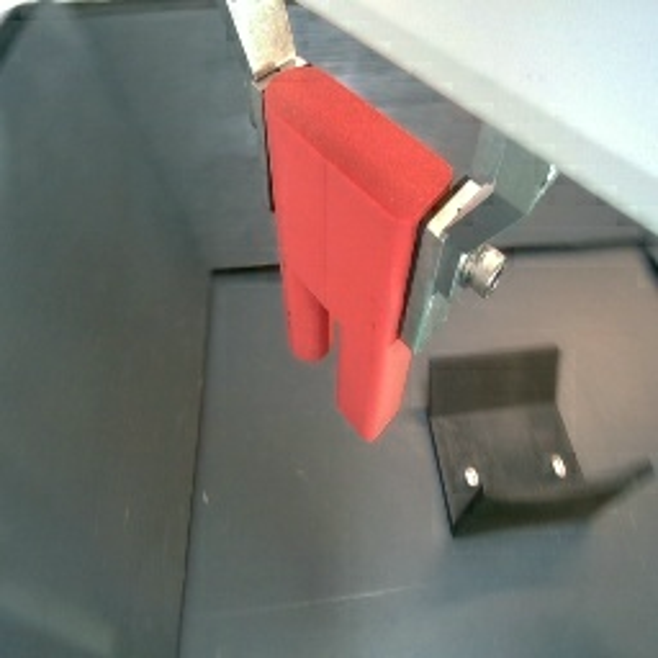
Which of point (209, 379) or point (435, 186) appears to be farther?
point (209, 379)

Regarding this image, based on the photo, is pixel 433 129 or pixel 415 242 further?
pixel 433 129

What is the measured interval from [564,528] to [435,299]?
286 mm

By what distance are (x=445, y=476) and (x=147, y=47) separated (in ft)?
1.387

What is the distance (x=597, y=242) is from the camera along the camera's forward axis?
458 mm

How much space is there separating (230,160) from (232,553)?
0.285m

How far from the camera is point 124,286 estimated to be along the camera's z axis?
0.337m

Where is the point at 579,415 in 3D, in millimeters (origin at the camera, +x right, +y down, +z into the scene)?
(237, 58, 367)

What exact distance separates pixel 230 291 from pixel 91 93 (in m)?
0.190

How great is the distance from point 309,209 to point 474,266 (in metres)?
0.057

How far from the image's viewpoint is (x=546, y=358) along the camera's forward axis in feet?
1.167

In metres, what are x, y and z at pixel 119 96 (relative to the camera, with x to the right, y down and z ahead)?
(-0.202, -0.177, 0.399)

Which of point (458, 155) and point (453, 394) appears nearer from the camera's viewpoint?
point (453, 394)

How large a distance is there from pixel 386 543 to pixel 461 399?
11.5 centimetres

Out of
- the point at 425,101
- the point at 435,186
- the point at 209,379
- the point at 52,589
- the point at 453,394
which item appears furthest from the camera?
the point at 425,101

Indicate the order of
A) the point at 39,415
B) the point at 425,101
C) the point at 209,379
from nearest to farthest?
the point at 39,415 → the point at 209,379 → the point at 425,101

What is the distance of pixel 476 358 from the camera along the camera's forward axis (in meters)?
0.352

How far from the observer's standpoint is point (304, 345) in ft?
0.667

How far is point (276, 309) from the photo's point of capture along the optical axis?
41.8 centimetres

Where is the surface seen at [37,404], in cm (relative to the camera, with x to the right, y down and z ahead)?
(-18.2, 3.5, 25.6)

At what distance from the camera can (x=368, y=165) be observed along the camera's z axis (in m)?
0.118

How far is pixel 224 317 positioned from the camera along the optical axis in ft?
1.356

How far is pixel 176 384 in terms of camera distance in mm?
347
